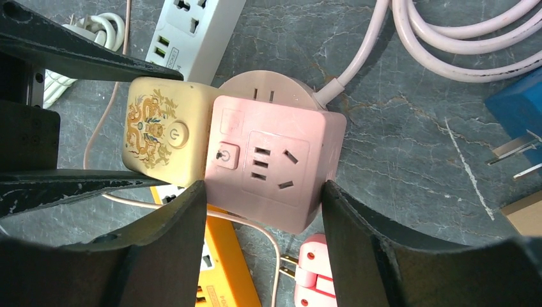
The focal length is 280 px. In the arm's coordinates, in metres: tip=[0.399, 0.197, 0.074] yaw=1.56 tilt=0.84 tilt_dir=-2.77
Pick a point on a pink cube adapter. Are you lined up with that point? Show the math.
Pink cube adapter: at (275, 160)
Spot straight below the gripper: (266, 185)
Offset right in the image: about 0.011 m
Offset up in the image: about 0.016 m
Image right, in the arm's axes = (cos(yaw), sin(yaw)) = (cos(1.56), sin(1.56)) = (0.011, 1.000)
Image up, in the arm's axes = (-sin(yaw), cos(yaw)) = (-1.000, 0.011)
Move = offset right * image right + offset up * image up = 0.011 * (0.011, 1.000) + 0.016 * (-1.000, 0.011) = (-0.016, 0.011) m
Target = tip + move = (0.399, 0.197) + (-0.016, 0.011) = (0.383, 0.208) m
Distance to move = sqrt((-0.016)^2 + 0.011^2) = 0.019 m
Lined up (within 0.02 m)? 0.019 < 0.02, so yes
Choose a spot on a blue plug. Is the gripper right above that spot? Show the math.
Blue plug: at (518, 115)
Spot straight below the gripper: (266, 185)
Offset right in the image: about 0.117 m
Offset up in the image: about 0.037 m
Image right, in the arm's axes = (cos(yaw), sin(yaw)) = (cos(1.56), sin(1.56)) = (0.011, 1.000)
Image up, in the arm's axes = (-sin(yaw), cos(yaw)) = (-1.000, 0.011)
Move = offset right * image right + offset up * image up = 0.117 * (0.011, 1.000) + 0.037 * (-1.000, 0.011) = (-0.036, 0.117) m
Target = tip + move = (0.399, 0.197) + (-0.036, 0.117) = (0.363, 0.314) m
Distance to move = sqrt((-0.036)^2 + 0.117^2) = 0.122 m
Lined up (within 0.02 m)? 0.122 >= 0.02, so no
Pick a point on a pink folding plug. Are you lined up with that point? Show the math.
Pink folding plug: at (313, 272)
Spot straight below the gripper: (266, 185)
Offset right in the image: about 0.013 m
Offset up in the image: about -0.079 m
Image right, in the arm's axes = (cos(yaw), sin(yaw)) = (cos(1.56), sin(1.56)) = (0.011, 1.000)
Image up, in the arm's axes = (-sin(yaw), cos(yaw)) = (-1.000, 0.011)
Move = offset right * image right + offset up * image up = 0.013 * (0.011, 1.000) + (-0.079) * (-1.000, 0.011) = (0.079, 0.012) m
Target = tip + move = (0.399, 0.197) + (0.079, 0.012) = (0.478, 0.209) m
Distance to move = sqrt(0.079^2 + 0.012^2) = 0.080 m
Lined up (within 0.02 m)? 0.080 >= 0.02, so no
